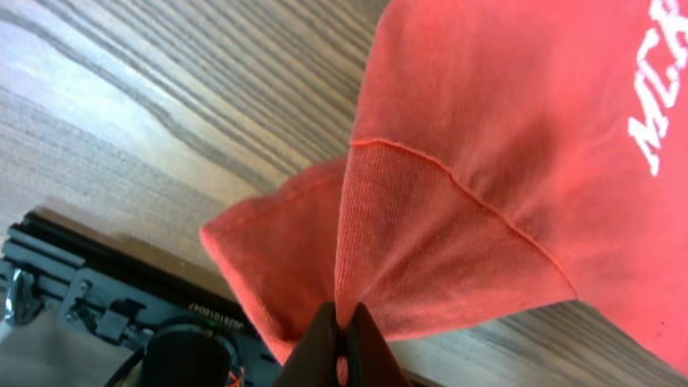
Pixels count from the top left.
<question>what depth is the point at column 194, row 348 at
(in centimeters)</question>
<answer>26.8 centimeters or so.</answer>
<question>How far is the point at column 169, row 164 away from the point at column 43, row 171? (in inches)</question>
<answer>Roughly 3.3 inches.</answer>
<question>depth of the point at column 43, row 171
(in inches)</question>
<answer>Depth: 9.6 inches.</answer>
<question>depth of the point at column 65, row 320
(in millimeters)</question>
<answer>It's 265 millimeters away.</answer>
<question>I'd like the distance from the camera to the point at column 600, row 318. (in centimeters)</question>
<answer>The depth is 31.8 centimeters.</answer>
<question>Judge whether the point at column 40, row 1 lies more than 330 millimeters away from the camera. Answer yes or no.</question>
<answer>No.</answer>
